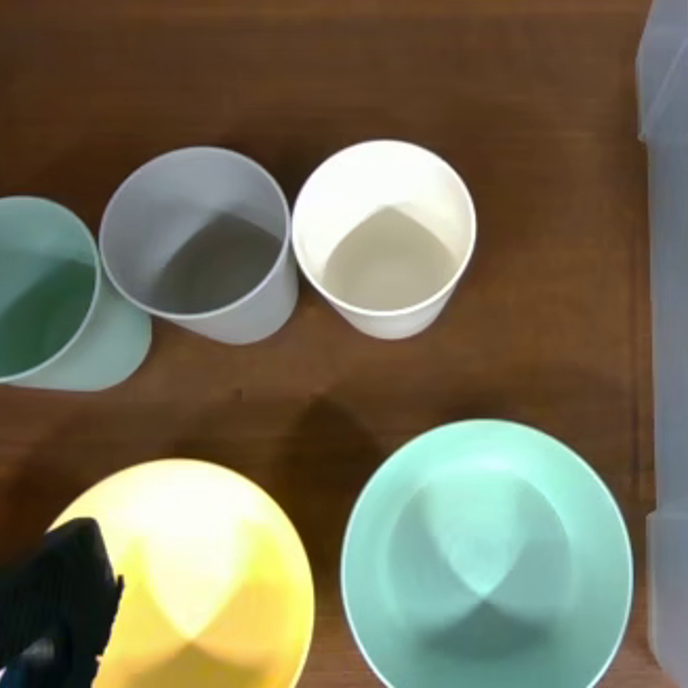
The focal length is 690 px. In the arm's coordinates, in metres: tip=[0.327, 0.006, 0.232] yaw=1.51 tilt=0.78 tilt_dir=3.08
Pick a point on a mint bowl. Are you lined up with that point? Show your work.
Mint bowl: pixel (487, 550)
Where the gripper would land if lowered straight down: (436, 543)
Offset right in the image ≈ 0.023 m
Offset up in the image ≈ -0.003 m
Image right, in the arm's axes = (cos(yaw), sin(yaw)) = (cos(1.51), sin(1.51)) = (0.061, 0.998)
Image up, in the arm's axes = (-sin(yaw), cos(yaw)) = (-0.998, 0.061)
Move = offset right × image right + offset up × image up = 0.023 × (0.061, 0.998) + (-0.003) × (-0.998, 0.061) = (0.004, 0.023) m
Target = tip + move = (0.327, 0.006) + (0.004, 0.023) = (0.331, 0.029) m
Distance to move = √(0.004² + 0.023²) = 0.023 m
Lined up (within 0.02 m)? 0.023 ≥ 0.02, so no
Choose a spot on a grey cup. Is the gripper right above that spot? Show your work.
Grey cup: pixel (203, 243)
Where the gripper would land if lowered straight down: (436, 543)
Offset right in the image ≈ -0.122 m
Offset up in the image ≈ 0.143 m
Image right, in the arm's axes = (cos(yaw), sin(yaw)) = (cos(1.51), sin(1.51)) = (0.061, 0.998)
Image up, in the arm's axes = (-sin(yaw), cos(yaw)) = (-0.998, 0.061)
Move = offset right × image right + offset up × image up = -0.122 × (0.061, 0.998) + 0.143 × (-0.998, 0.061) = (-0.150, -0.113) m
Target = tip + move = (0.327, 0.006) + (-0.150, -0.113) = (0.177, -0.107) m
Distance to move = √((-0.150)² + (-0.113)²) = 0.188 m
Lined up (within 0.02 m)? 0.188 ≥ 0.02, so no
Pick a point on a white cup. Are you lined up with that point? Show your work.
White cup: pixel (381, 236)
Where the gripper would land if lowered straight down: (436, 543)
Offset right in the image ≈ -0.032 m
Offset up in the image ≈ 0.152 m
Image right, in the arm's axes = (cos(yaw), sin(yaw)) = (cos(1.51), sin(1.51)) = (0.061, 0.998)
Image up, in the arm's axes = (-sin(yaw), cos(yaw)) = (-0.998, 0.061)
Move = offset right × image right + offset up × image up = -0.032 × (0.061, 0.998) + 0.152 × (-0.998, 0.061) = (-0.154, -0.023) m
Target = tip + move = (0.327, 0.006) + (-0.154, -0.023) = (0.173, -0.017) m
Distance to move = √((-0.154)² + (-0.023)²) = 0.156 m
Lined up (within 0.02 m)? 0.156 ≥ 0.02, so no
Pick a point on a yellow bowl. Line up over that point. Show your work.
Yellow bowl: pixel (192, 560)
Where the gripper would land if lowered straight down: (436, 543)
Offset right in the image ≈ -0.115 m
Offset up in the image ≈ -0.009 m
Image right, in the arm's axes = (cos(yaw), sin(yaw)) = (cos(1.51), sin(1.51)) = (0.061, 0.998)
Image up, in the arm's axes = (-sin(yaw), cos(yaw)) = (-0.998, 0.061)
Move = offset right × image right + offset up × image up = -0.115 × (0.061, 0.998) + (-0.009) × (-0.998, 0.061) = (0.002, -0.115) m
Target = tip + move = (0.327, 0.006) + (0.002, -0.115) = (0.329, -0.109) m
Distance to move = √(0.002² + (-0.115)²) = 0.115 m
Lined up before moving (within 0.02 m)? 0.115 ≥ 0.02, so no
